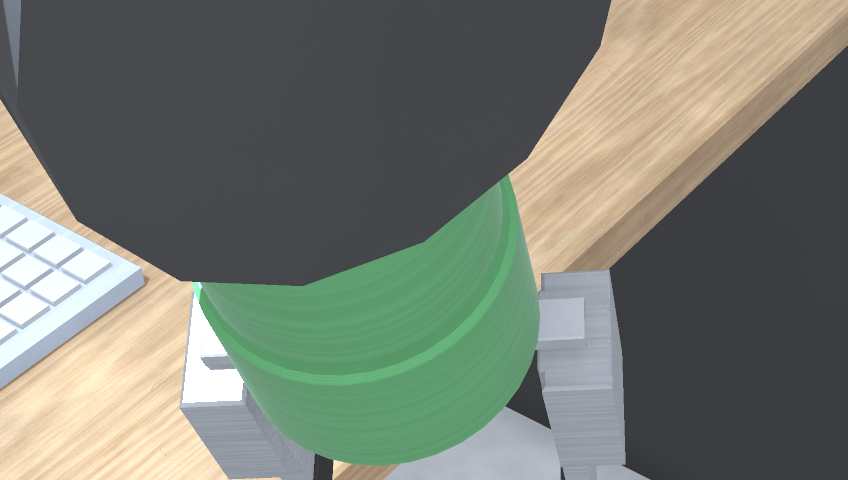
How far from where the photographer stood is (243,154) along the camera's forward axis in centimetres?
26.4

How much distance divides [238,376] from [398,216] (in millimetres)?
175

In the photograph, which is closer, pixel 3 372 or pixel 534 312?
pixel 534 312

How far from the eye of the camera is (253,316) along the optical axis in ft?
1.214

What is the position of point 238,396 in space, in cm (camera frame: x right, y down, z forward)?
(-4.8, 4.1, 44.8)

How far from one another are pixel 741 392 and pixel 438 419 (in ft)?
3.654

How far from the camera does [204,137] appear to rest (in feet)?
0.848

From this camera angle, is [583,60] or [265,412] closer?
[583,60]

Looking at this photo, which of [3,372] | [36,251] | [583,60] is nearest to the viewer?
[583,60]

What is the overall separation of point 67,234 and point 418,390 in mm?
451

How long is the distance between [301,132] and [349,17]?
20 mm

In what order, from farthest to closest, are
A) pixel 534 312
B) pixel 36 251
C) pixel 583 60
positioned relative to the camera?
pixel 36 251
pixel 534 312
pixel 583 60

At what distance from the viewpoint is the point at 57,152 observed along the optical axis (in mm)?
247

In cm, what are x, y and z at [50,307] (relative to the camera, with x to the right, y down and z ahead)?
(-16.6, 3.0, 76.9)

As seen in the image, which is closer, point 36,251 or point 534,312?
point 534,312

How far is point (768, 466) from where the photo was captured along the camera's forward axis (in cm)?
151.2

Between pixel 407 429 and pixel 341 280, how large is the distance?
0.226ft

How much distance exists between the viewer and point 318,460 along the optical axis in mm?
516

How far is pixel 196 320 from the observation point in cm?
46.2

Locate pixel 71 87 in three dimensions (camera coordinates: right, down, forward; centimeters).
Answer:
(-5.0, -2.1, 24.2)

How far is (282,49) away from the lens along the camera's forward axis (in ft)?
0.842

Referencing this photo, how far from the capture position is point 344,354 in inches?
14.85

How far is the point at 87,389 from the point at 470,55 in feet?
1.656
